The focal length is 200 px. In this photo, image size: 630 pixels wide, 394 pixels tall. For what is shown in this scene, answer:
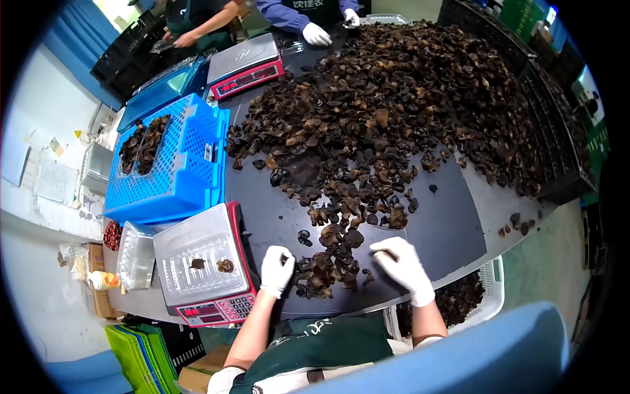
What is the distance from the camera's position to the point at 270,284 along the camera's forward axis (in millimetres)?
416

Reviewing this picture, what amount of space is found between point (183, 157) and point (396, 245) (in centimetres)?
55.1

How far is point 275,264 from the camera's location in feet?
1.453

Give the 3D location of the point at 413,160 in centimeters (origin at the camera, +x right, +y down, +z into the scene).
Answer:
(30.3, -11.3, 51.5)

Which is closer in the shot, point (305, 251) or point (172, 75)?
point (305, 251)

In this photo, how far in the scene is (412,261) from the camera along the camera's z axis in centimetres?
34.3

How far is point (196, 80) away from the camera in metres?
0.630

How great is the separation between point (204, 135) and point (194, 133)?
4.7 centimetres

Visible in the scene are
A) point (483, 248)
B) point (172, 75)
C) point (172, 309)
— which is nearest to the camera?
point (483, 248)

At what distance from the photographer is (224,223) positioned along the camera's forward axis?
45.1cm

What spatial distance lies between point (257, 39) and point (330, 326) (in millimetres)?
985

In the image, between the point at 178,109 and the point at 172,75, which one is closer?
the point at 178,109

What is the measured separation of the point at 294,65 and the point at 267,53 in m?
0.130

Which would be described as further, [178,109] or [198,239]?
[178,109]

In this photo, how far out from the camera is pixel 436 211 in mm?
477

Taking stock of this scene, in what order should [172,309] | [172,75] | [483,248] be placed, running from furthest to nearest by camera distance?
1. [172,75]
2. [172,309]
3. [483,248]

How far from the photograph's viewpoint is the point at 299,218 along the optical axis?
0.536 m

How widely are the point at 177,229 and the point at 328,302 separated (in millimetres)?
449

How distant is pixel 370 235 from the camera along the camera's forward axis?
49.1cm

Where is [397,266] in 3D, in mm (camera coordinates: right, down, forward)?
(170, 125, 341)

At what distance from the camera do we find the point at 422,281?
325mm

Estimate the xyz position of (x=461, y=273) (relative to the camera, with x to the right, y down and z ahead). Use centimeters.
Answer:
(42.9, 20.5, 41.1)

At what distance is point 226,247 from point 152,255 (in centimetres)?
39.8
